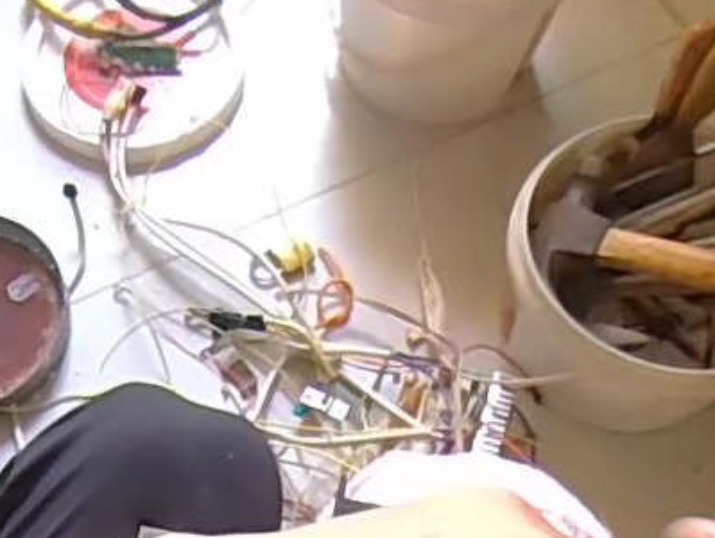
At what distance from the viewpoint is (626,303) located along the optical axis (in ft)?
3.112

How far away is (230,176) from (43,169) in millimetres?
179

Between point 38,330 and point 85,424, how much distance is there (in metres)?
0.487

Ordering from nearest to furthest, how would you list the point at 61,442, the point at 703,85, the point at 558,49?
the point at 61,442 → the point at 703,85 → the point at 558,49

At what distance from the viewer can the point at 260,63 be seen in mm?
1057

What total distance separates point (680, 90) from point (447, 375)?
0.283 m

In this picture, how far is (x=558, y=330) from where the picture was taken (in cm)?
80.4

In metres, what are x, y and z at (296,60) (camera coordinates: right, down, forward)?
(-0.065, -0.213, 1.073)

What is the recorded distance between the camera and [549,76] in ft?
3.627

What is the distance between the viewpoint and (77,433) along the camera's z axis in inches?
17.44

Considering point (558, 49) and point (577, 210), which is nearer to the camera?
point (577, 210)

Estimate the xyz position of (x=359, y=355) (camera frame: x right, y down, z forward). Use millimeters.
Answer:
(1, 76, 889)

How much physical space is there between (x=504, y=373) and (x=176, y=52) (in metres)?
0.462

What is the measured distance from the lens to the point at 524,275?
2.634ft

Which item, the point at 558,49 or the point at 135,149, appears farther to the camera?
the point at 558,49

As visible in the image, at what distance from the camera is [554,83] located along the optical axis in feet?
3.621

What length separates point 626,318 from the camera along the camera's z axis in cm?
94.4

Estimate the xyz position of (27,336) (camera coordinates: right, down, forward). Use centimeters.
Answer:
(-30.1, 6.0, 90.2)

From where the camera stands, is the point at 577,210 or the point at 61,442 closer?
the point at 61,442

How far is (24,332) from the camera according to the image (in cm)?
90.1

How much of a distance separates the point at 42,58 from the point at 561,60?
53.4cm

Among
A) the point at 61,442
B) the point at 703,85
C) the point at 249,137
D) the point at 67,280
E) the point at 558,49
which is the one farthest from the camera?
the point at 558,49

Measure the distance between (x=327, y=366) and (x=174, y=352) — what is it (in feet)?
0.450
